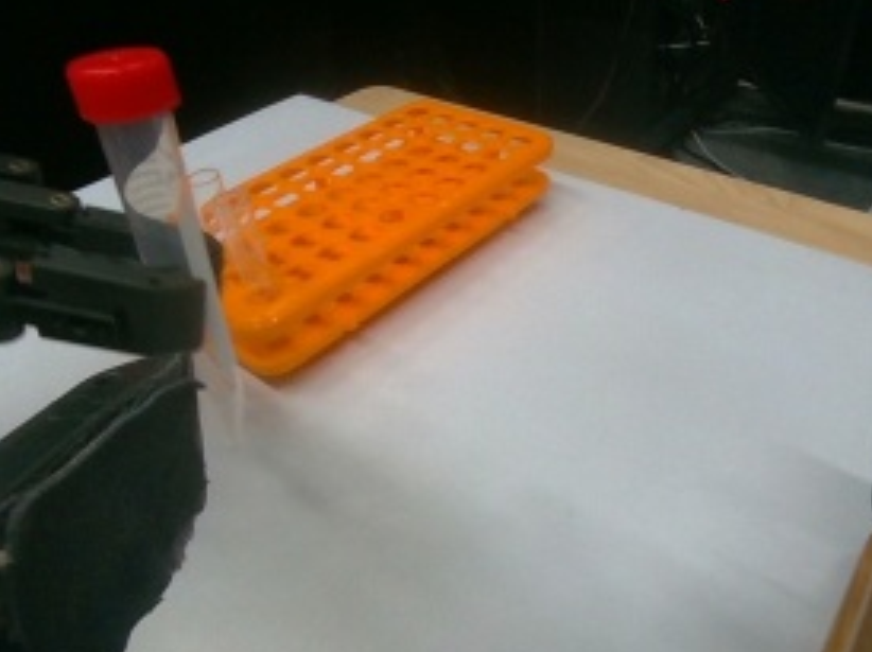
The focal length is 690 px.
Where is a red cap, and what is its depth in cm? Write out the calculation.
Pixel: (122, 84)
Edges: (74, 94), (174, 74)
Apparent size = √((174 - 74)² + (94 - 74)²) = 102 px
Actual size ≈ 2.1 cm
Distance = focal length · actual size / apparent size = 690 · 2.1 / 102 = 14.2 cm
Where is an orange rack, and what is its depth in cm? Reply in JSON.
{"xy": [367, 211], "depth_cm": 38.4}
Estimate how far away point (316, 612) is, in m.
0.254
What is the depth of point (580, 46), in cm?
155.9
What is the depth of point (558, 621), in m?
0.245
